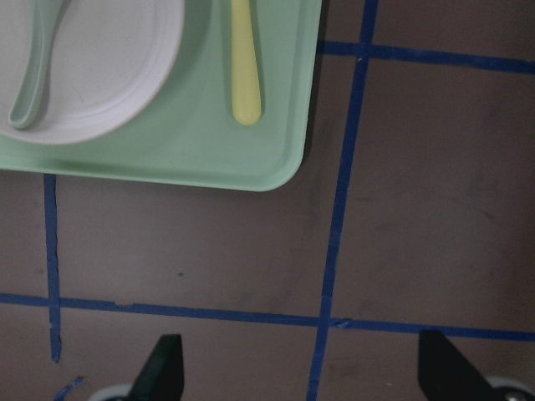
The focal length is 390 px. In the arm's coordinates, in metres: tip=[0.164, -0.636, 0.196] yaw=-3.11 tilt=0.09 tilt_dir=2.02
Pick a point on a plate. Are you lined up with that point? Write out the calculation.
Plate: pixel (115, 46)
Going straight down, the gripper lands at: (276, 231)
Offset right in the picture: about -0.118 m
Offset up in the picture: about 0.150 m
Picture right, in the arm's axes = (cos(yaw), sin(yaw)) = (cos(-3.11), sin(-3.11)) = (-1.000, -0.032)
Picture up, in the arm's axes = (-sin(yaw), cos(yaw)) = (0.032, -1.000)
Move = offset right * picture right + offset up * picture up = -0.118 * (-1.000, -0.032) + 0.150 * (0.032, -1.000) = (0.123, -0.146) m
Target = tip + move = (0.164, -0.636) + (0.123, -0.146) = (0.287, -0.782) m
Distance to move = sqrt(0.123^2 + (-0.146)^2) = 0.191 m
Lined up (within 0.02 m)? 0.191 >= 0.02, so no
